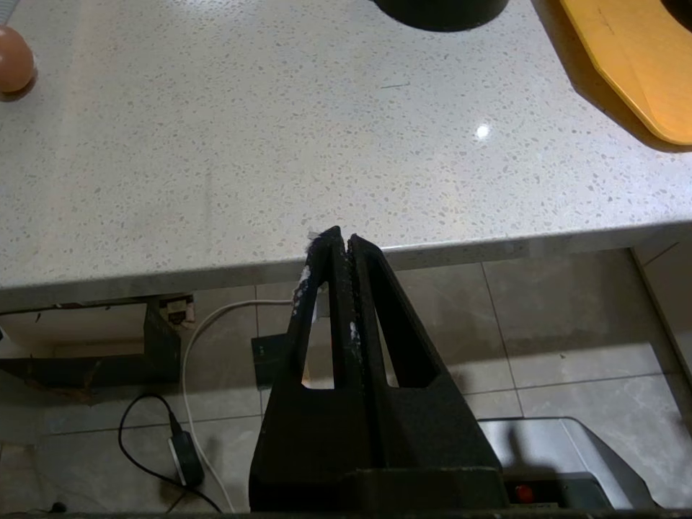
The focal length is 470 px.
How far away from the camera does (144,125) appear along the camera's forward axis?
0.361 metres

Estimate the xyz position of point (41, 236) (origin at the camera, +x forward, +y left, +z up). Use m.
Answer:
(0.314, 0.217, 0.017)

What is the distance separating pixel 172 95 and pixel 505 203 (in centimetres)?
27.6

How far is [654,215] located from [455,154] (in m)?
0.146

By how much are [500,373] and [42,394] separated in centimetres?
108.3

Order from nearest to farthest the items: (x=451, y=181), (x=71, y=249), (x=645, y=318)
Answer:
(x=71, y=249) < (x=451, y=181) < (x=645, y=318)

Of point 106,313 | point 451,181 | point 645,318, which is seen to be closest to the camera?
point 451,181

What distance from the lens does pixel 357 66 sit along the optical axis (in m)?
0.405

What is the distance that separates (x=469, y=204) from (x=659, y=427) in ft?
3.559

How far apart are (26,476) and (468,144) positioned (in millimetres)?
1155

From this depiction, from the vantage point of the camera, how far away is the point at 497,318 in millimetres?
1223

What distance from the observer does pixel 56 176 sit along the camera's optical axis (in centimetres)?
33.6

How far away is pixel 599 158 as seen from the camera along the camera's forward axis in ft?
1.239

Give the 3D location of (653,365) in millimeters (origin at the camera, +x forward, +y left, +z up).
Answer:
(1198, -734, -256)

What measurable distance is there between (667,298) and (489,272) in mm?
390

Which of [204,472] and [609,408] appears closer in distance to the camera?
[204,472]

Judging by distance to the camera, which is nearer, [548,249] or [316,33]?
[548,249]

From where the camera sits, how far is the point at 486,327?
3.971 ft

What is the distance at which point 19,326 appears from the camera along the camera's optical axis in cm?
91.1

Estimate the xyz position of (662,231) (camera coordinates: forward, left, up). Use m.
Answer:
(0.364, -0.228, 0.020)

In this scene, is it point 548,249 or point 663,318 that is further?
point 663,318

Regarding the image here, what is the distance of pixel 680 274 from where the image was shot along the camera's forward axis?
43.39 inches

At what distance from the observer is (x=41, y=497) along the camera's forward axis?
95.7cm
